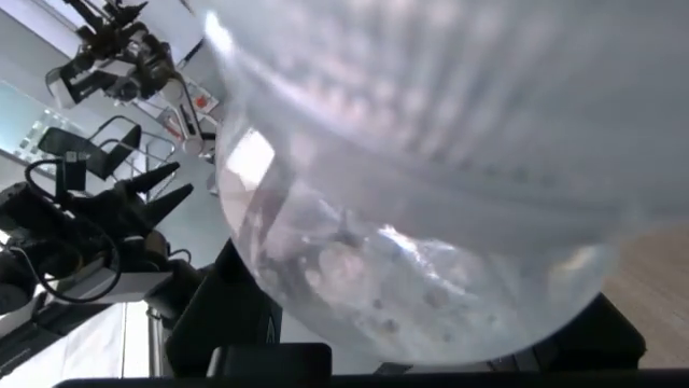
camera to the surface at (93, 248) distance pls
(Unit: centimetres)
about 55.8 cm

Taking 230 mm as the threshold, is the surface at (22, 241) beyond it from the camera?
yep

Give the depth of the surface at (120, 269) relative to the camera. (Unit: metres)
about 0.578 m

